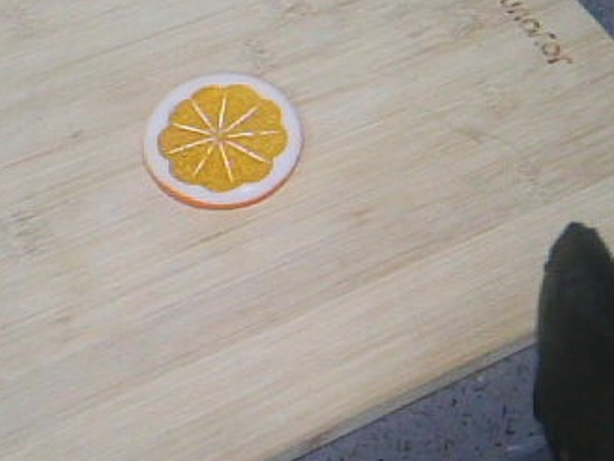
1. In terms of distance from the camera, does the point at (584, 51) exceed the point at (58, 392)? Reply YES or NO.
YES.
2. Can you tell how far the point at (285, 248) is from the camera, in centimetres? Roughly is fine.
31 centimetres.
3. What depth would a depth sensor at the camera report for the point at (350, 21), in centimetres? Roughly is fine.
36 centimetres.
4. From where this photo was taken, how far away is the point at (19, 124), in centimetres? Roughly is fine.
33 centimetres.
